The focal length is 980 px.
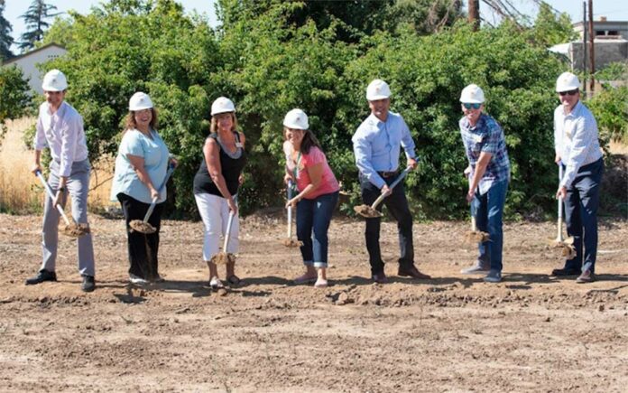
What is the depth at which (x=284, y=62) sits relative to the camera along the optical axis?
16.1 meters

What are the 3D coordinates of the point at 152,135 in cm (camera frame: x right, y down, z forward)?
(-168, -64, 1025)

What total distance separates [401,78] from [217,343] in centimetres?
870

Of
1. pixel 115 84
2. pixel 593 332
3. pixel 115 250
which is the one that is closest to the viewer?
pixel 593 332

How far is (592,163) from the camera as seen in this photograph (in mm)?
10500

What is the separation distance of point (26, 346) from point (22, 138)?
34.4ft

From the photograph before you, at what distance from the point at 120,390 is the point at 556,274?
5790 mm

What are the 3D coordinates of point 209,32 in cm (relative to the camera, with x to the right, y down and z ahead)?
(-182, -285, 1720)

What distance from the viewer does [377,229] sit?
10.6 m

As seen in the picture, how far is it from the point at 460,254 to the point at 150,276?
4.55m

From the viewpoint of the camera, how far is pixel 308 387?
275 inches

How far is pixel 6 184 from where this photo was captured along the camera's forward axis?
58.1ft

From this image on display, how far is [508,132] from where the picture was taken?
15773 mm

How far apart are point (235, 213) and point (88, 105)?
7075 mm

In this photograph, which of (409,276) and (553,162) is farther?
(553,162)

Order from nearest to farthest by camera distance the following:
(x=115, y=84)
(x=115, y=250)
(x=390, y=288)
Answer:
1. (x=390, y=288)
2. (x=115, y=250)
3. (x=115, y=84)

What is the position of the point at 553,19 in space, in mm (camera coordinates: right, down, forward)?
(5735, -4234, 23578)

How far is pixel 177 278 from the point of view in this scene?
11.1m

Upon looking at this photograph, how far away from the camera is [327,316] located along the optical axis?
9.26 m

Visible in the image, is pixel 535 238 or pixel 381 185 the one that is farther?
pixel 535 238

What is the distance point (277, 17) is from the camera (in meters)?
19.2

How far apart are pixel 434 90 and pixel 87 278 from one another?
7.59 m

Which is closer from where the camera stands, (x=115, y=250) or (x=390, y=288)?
(x=390, y=288)
